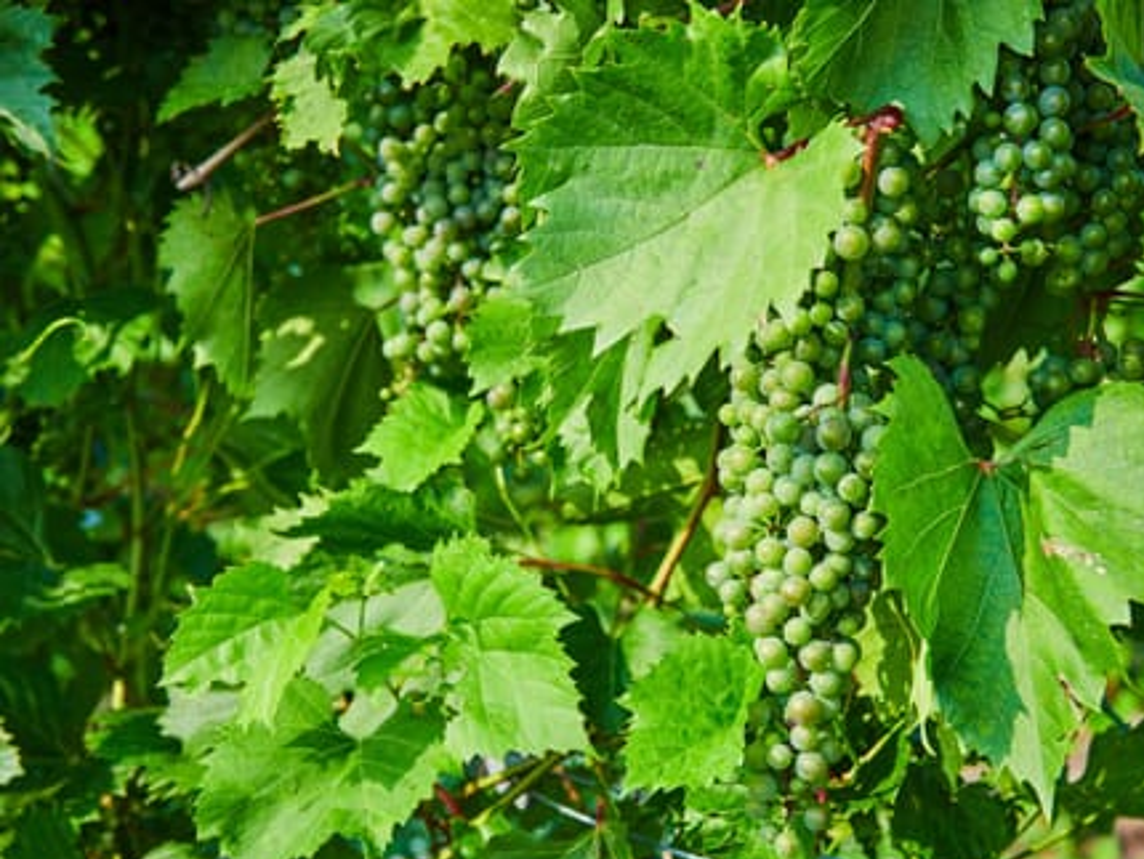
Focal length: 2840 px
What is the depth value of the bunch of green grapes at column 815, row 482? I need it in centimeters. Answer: approximately 88.5 centimeters
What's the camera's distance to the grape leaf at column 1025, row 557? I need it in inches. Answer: approximately 34.4 inches
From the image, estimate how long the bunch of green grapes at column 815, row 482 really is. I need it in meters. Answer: approximately 0.214 meters
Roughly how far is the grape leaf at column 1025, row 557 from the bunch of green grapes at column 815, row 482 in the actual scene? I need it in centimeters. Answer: approximately 6.9 centimeters
